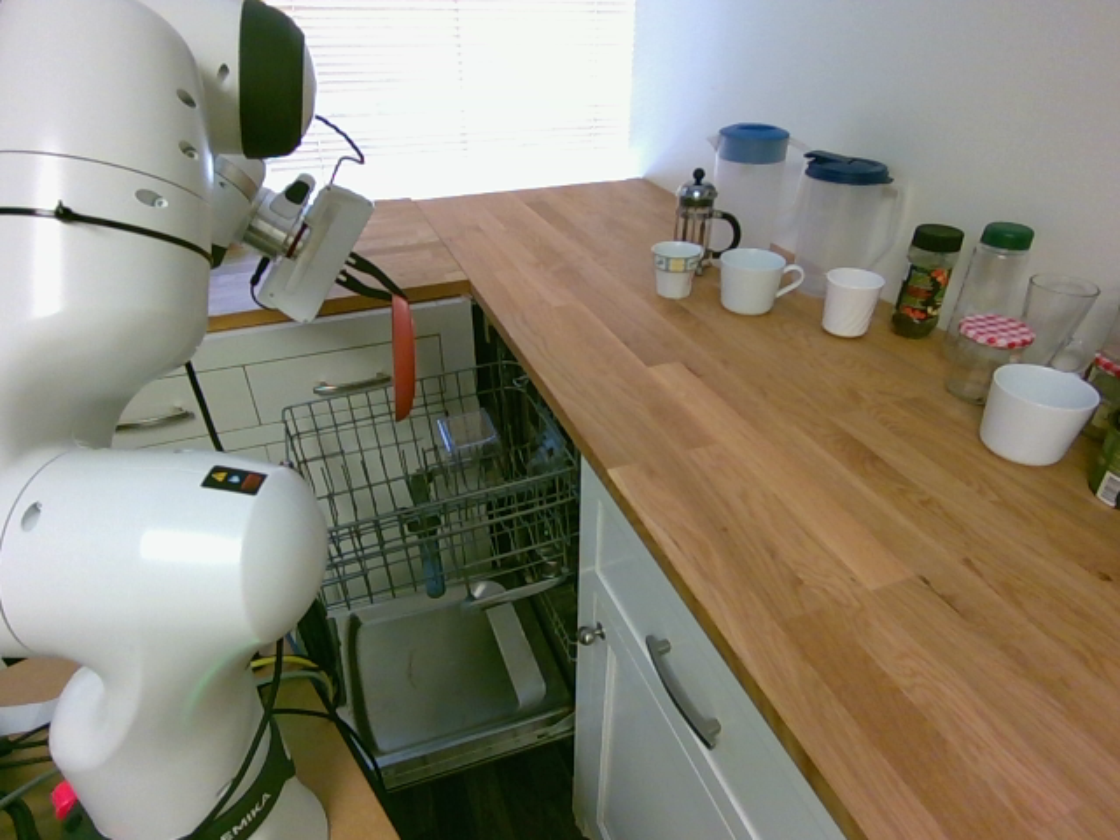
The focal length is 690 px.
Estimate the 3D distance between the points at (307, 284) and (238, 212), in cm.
15.3
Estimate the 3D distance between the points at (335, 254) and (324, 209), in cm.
6.1
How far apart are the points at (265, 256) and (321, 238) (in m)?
0.078
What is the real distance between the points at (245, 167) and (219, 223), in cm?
7.4
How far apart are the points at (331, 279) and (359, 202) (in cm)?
11.4
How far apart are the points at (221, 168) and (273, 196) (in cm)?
11.8
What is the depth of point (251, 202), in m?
0.839
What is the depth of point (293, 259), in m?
0.947
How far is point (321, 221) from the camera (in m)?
0.944
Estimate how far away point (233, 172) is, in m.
0.802
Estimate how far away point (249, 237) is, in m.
0.906
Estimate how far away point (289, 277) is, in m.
0.955
